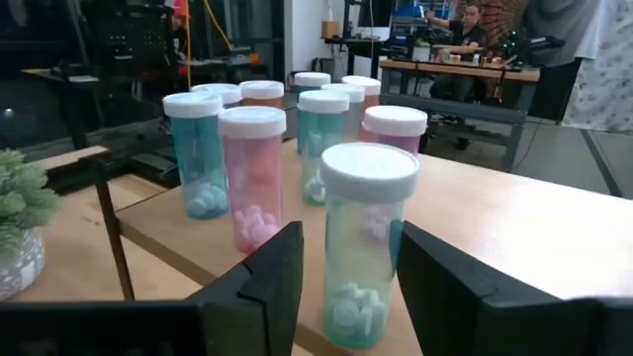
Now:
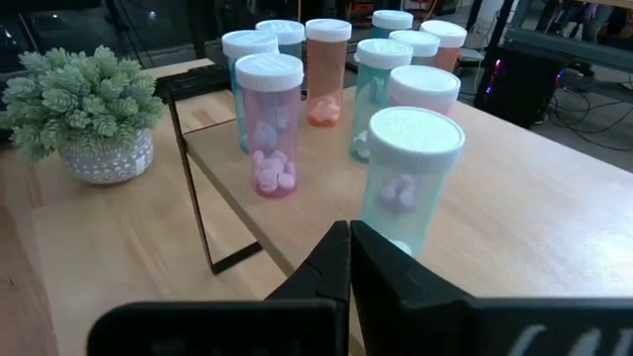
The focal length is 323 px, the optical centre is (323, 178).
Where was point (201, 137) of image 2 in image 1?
[137, 213]
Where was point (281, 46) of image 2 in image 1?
[224, 105]
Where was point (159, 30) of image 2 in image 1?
[21, 127]
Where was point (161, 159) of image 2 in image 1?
[56, 262]
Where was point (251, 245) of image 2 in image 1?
hidden
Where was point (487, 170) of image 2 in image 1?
[427, 194]
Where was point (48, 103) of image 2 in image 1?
out of view
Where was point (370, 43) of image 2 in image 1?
[311, 93]
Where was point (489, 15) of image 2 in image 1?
hidden
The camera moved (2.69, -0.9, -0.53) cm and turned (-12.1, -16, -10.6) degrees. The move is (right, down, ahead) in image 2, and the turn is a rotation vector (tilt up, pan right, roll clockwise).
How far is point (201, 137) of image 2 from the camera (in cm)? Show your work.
Same point in image 1: (137, 213)
Lens distortion: small
Without the rotation = (137, 213) rotated by (12.1, 16, 10.6) degrees = (245, 121)
Disparity in x = 245 - 201 = 44 px
Pixels from centre = 245 - 323 = -78 px
Depth = (focal length * move right - pixels from centre * move ahead) / disparity = (323 * 2.69 - (-78) * (-0.53)) / 44 = (868.87 - 41.34) / 44 = 827.53 / 44 = 18.8 cm
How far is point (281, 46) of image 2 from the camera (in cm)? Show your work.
Same point in image 1: (224, 105)
Lens distortion: small
Without the rotation = (224, 105) rotated by (12.1, 16, 10.6) degrees = (335, 23)
Disparity in x = 335 - 281 = 54 px
Pixels from centre = 335 - 323 = 12 px
Depth = (focal length * move right - pixels from centre * move ahead) / disparity = (323 * 2.69 - 12 * (-0.53)) / 54 = (868.87 - (-6.36)) / 54 = 875.23 / 54 = 16.2 cm
